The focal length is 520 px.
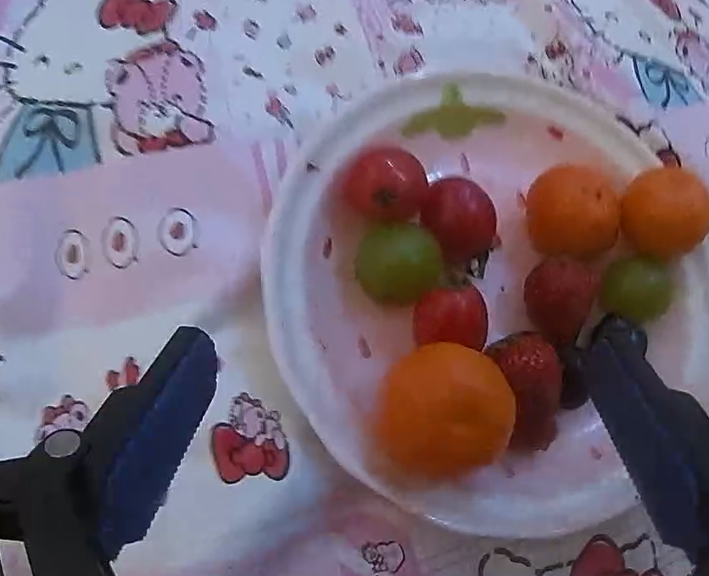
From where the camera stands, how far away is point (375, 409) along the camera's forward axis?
181mm

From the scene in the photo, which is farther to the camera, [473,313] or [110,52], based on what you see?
[110,52]

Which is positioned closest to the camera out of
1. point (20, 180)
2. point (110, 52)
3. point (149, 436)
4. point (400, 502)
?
point (149, 436)

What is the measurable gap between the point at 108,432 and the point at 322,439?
8.4cm

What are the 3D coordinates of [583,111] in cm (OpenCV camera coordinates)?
(10.9, -8.2, 22.2)

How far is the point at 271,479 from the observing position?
160 millimetres

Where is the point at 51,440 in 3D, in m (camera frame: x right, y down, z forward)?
(-0.053, 0.029, 0.078)

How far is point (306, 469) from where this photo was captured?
0.16m

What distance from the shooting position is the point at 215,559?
14.6 centimetres

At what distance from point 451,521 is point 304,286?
0.09 meters

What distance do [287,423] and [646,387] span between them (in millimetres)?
114

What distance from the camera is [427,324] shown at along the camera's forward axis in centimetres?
17.7

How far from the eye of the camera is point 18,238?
0.17m

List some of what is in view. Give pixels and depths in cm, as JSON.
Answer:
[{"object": "strawberry", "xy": [530, 373], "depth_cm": 17.0}, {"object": "white plate", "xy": [695, 330], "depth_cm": 19.6}, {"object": "pink cartoon-printed tablecloth", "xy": [59, 203], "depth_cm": 17.7}]

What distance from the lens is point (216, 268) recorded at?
0.18 meters

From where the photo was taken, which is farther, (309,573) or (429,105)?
(429,105)

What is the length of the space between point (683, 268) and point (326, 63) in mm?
191

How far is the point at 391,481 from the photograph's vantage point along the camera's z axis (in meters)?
0.16
